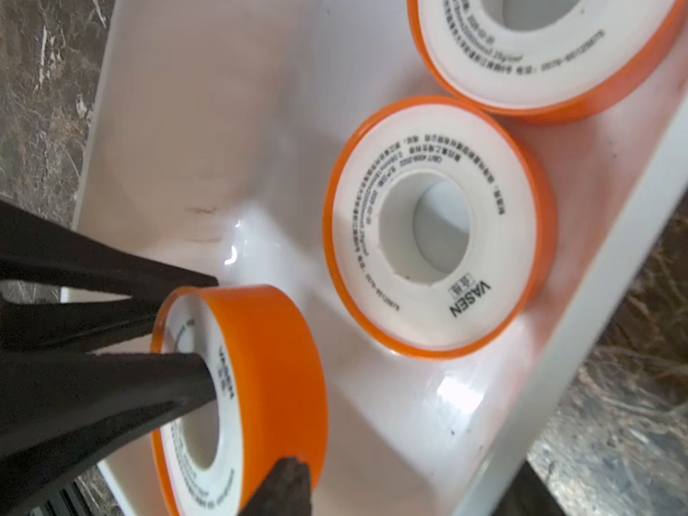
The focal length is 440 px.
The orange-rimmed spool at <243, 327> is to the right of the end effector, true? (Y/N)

N

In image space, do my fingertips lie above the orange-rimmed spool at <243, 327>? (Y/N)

N

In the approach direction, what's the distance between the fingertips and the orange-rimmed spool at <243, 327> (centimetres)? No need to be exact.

3

